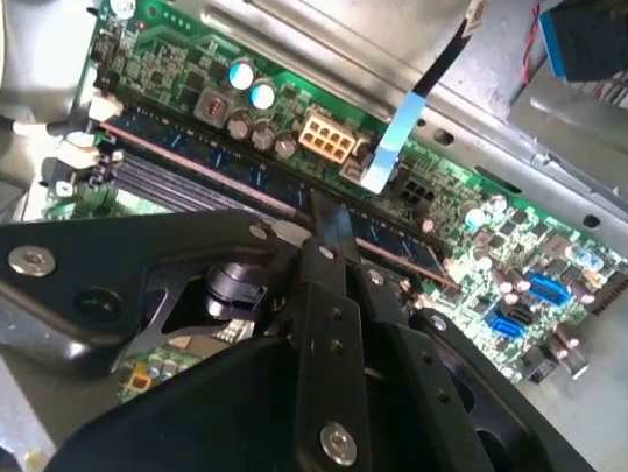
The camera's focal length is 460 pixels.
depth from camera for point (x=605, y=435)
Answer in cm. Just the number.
19.9

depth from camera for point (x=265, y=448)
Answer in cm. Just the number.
6.6

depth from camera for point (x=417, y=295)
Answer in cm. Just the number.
19.6

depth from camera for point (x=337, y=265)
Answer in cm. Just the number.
12.0

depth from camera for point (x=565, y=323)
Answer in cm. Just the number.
22.4

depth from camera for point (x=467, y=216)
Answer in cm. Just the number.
18.4

